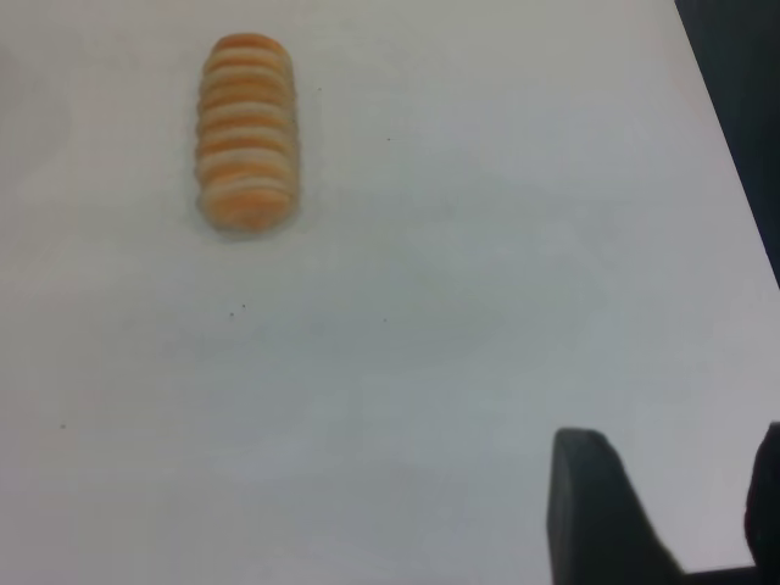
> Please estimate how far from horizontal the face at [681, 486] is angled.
approximately 0 degrees
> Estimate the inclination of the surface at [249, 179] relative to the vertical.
approximately 82 degrees
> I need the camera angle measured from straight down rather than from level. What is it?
approximately 26 degrees
